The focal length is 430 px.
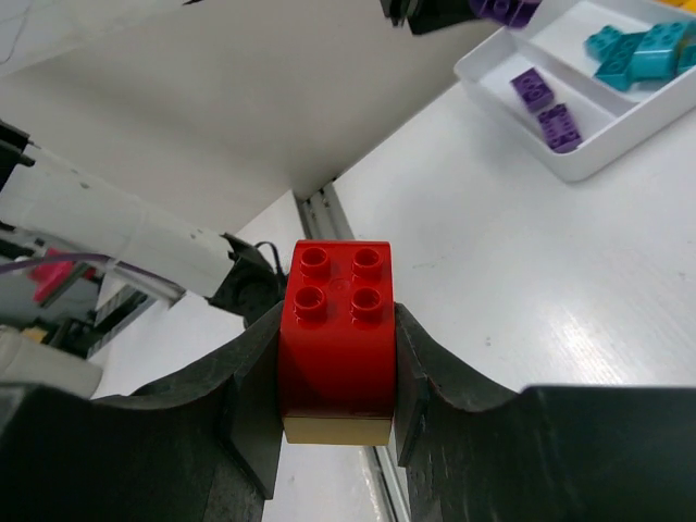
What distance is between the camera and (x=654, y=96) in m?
0.374

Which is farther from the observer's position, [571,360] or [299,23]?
[299,23]

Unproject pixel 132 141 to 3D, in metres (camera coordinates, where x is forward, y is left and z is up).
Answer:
(0.632, 0.337, 0.173)

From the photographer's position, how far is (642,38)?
43.7cm

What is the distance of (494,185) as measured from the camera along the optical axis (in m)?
0.488

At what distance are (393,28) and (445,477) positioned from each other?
66.6cm

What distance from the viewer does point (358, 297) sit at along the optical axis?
0.399ft

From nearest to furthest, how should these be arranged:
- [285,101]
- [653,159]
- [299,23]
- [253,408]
[253,408], [653,159], [299,23], [285,101]

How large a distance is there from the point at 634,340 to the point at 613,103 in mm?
249

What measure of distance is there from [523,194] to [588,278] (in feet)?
0.414

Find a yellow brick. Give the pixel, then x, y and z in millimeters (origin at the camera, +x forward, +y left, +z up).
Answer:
[338,430], at (121, 5, -49)

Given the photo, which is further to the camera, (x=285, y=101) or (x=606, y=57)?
(x=285, y=101)

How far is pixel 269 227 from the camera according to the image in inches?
28.51

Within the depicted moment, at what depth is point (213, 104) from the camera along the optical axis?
2.056ft

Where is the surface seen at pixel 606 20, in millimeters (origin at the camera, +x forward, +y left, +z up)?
(514, -303, 290)

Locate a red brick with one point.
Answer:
[338, 327]

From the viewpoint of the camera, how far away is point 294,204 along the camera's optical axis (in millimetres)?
711

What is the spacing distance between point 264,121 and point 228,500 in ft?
2.124

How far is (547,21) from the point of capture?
57.2 cm
